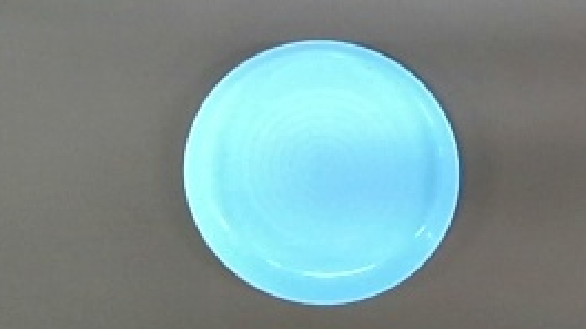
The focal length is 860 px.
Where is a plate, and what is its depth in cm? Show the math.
Location: (320, 150)
Opposite edges: (185, 172), (458, 172)
Span in pixels = 458 - 185 = 273 px
Physical span: about 18.6 cm
Depth = focal length * physical span / span in pixels = 860 * 18.6 / 273 = 58.6 cm
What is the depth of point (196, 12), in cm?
57.7
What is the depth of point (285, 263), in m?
0.596
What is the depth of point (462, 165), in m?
0.594
